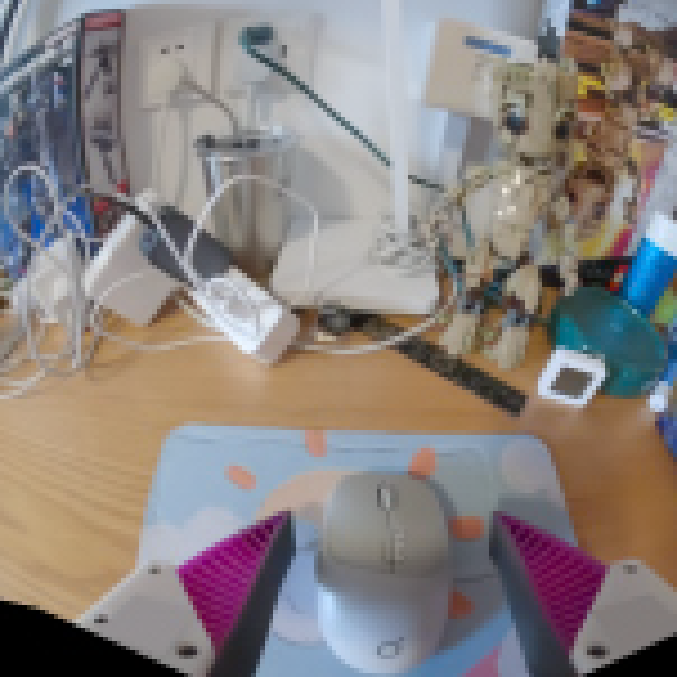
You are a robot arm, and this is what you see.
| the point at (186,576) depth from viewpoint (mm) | 95 |
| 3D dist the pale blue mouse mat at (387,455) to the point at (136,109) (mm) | 413 |
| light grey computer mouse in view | Yes. |
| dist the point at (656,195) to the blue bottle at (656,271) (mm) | 85 |
